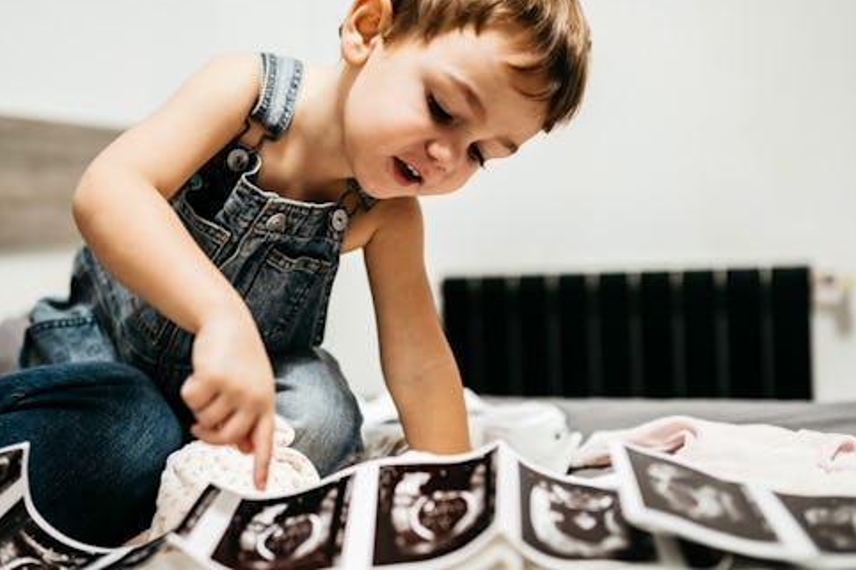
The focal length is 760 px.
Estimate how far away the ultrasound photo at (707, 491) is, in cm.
45.0
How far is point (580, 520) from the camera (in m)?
0.458
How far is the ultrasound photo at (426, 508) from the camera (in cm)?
47.5
